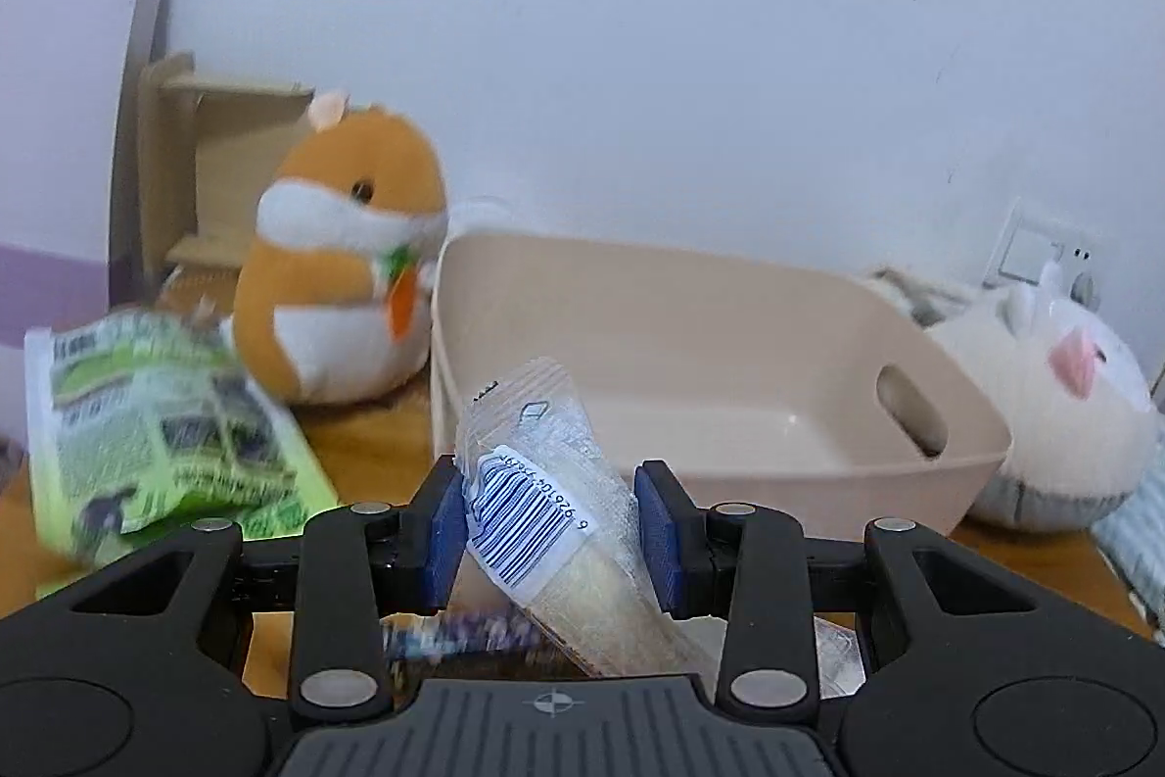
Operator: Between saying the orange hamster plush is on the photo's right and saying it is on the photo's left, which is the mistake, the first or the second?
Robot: the first
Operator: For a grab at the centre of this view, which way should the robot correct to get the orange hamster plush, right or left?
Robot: left
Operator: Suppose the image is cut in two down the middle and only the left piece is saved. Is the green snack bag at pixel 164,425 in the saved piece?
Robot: yes
